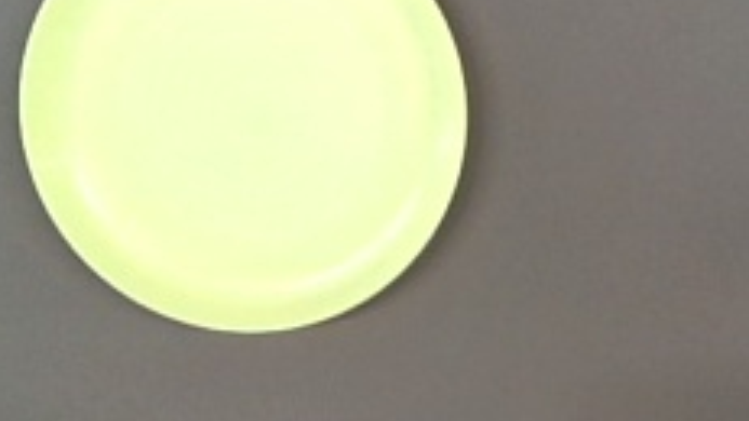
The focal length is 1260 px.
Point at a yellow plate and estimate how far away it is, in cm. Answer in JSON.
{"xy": [244, 150], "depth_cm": 53.1}
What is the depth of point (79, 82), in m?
0.522
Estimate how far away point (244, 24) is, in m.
0.519
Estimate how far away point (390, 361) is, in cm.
55.6
